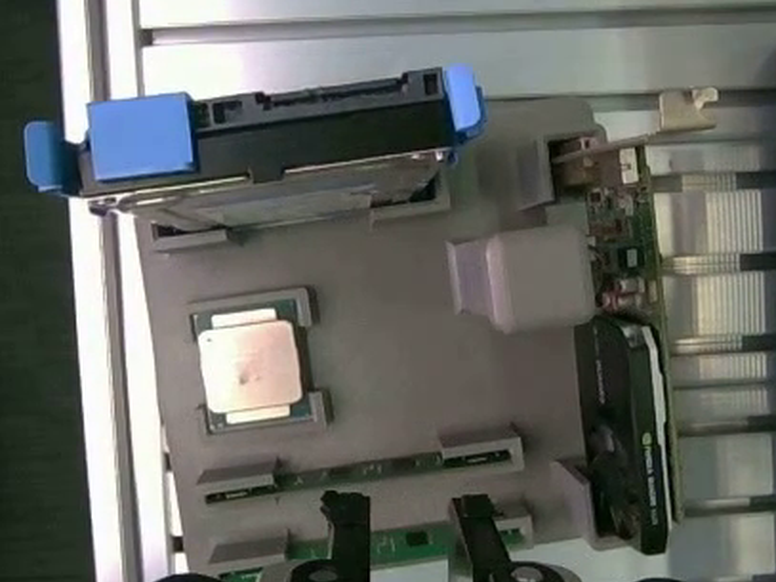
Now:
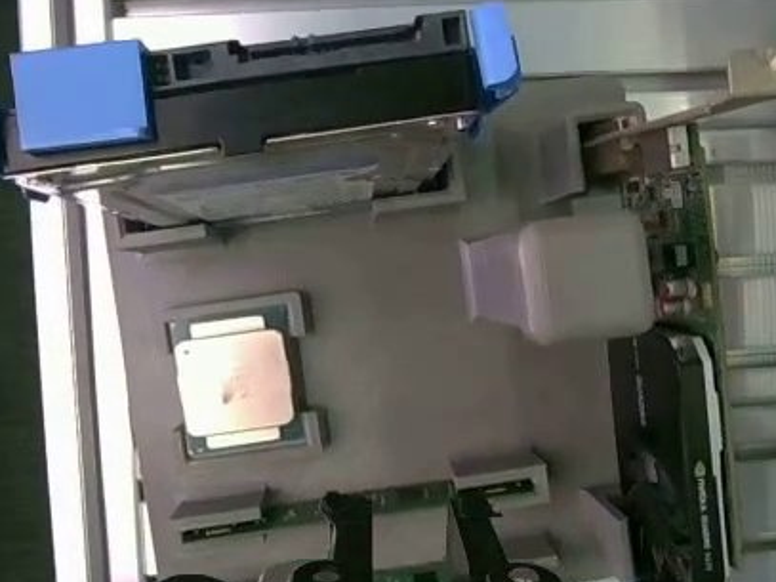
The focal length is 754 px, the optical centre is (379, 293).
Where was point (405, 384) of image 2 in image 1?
[399, 368]
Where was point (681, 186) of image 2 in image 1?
[632, 198]
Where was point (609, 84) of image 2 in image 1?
[578, 106]
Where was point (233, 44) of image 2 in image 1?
[259, 95]
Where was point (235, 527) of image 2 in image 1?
[251, 491]
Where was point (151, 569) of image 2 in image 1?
[176, 530]
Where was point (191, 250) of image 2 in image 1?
[213, 251]
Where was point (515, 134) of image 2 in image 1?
[494, 150]
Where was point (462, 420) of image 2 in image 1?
[449, 400]
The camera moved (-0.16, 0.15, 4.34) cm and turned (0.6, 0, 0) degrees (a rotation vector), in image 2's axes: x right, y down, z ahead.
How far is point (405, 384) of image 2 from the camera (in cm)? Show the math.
Match in image 1: (399, 368)
Lens distortion: small
Without the rotation = (399, 368) rotated by (-0.6, 0, 0) degrees = (399, 376)
Disparity in y = 376 − 384 = -8 px, too small to triangulate
Depth ≈ 30.5 cm
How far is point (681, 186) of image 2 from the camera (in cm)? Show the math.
Match in image 1: (632, 198)
Lens distortion: small
Without the rotation = (632, 198) rotated by (-0.6, 0, 0) degrees = (632, 206)
Disparity in x = 632 − 681 = -49 px
Pixels from centre = 632 − 379 = 253 px
Depth = (focal length × move right − pixels from centre × move ahead) / disparity = (754 × (-0.16) − 253 × 4.34) / (-49) = (-120.64 − 1098.02) / (-49) = -1218.66 / (-49) = 24.9 cm
